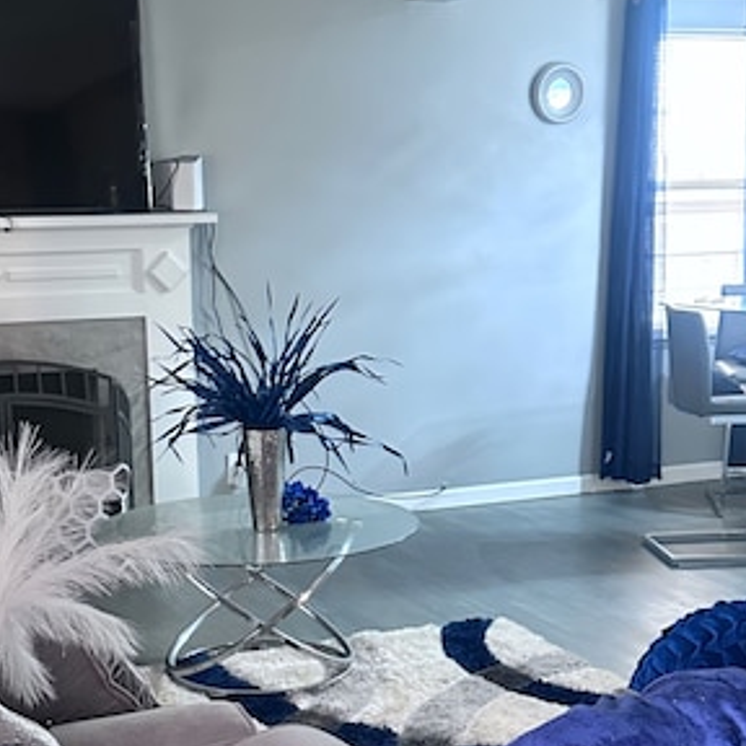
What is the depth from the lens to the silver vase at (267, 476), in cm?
435.5
